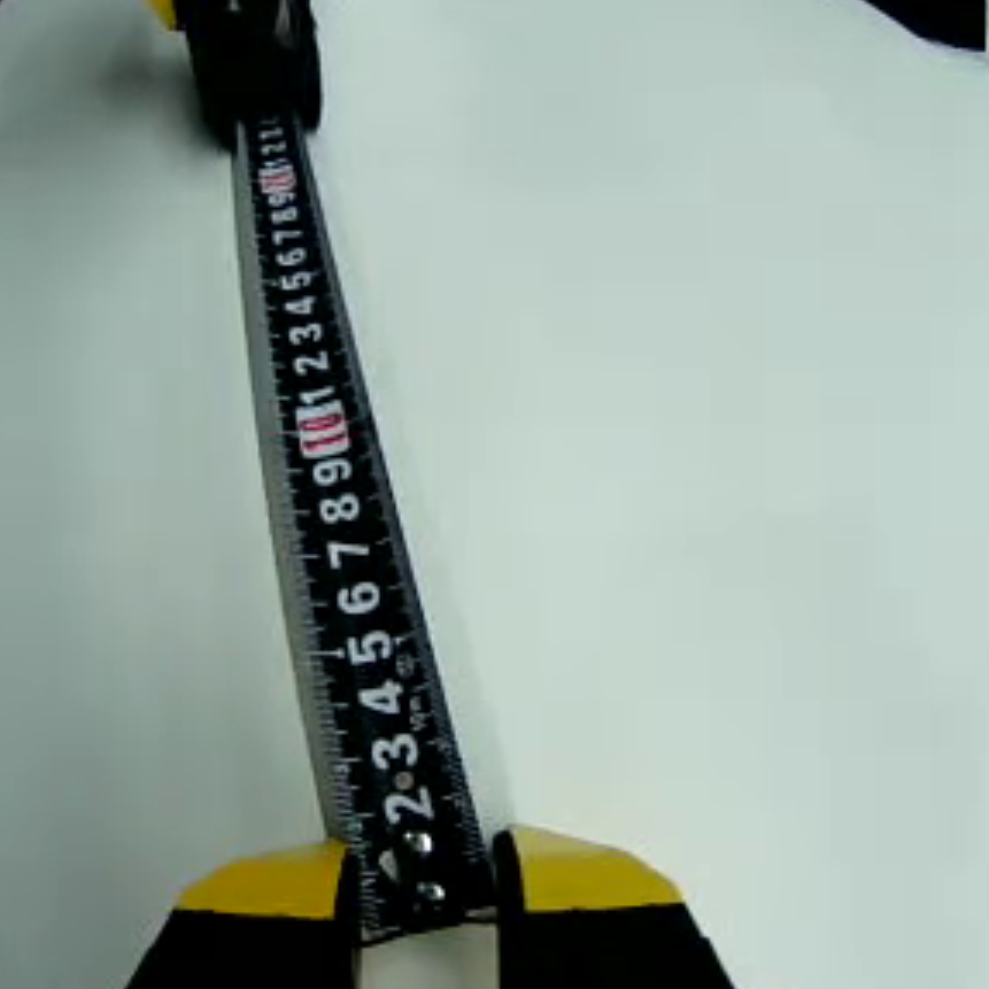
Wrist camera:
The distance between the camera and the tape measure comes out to 5.1 in.
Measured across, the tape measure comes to 1.0 in.
